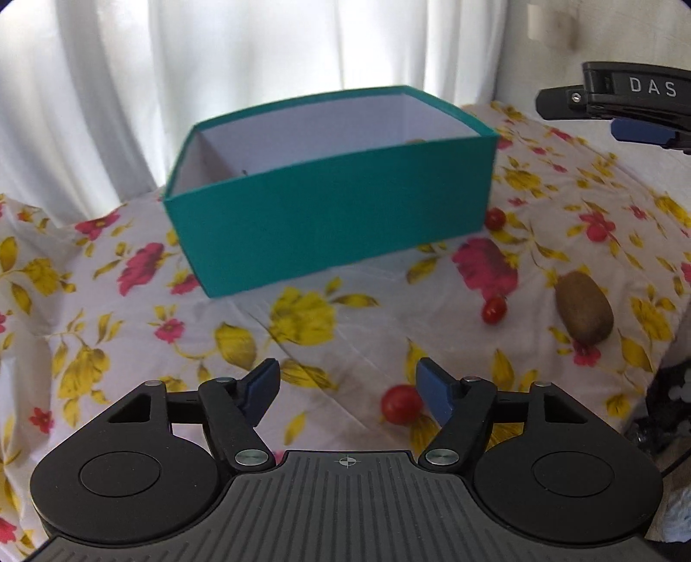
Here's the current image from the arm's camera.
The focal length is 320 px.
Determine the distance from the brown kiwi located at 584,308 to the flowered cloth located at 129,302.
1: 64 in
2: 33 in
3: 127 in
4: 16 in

4

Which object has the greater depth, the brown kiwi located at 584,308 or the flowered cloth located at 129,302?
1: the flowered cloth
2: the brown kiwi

1

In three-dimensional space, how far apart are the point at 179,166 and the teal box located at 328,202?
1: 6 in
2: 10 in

1

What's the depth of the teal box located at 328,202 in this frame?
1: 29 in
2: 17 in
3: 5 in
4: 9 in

4

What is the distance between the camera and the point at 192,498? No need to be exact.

2 in

